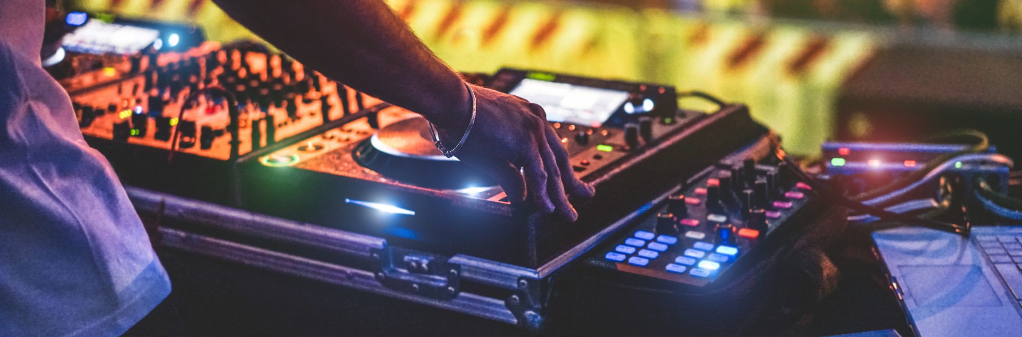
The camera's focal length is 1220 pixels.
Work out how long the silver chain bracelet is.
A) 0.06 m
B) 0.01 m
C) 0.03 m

A

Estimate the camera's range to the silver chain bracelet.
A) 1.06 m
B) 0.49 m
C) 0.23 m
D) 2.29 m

A

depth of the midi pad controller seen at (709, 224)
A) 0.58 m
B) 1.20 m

B

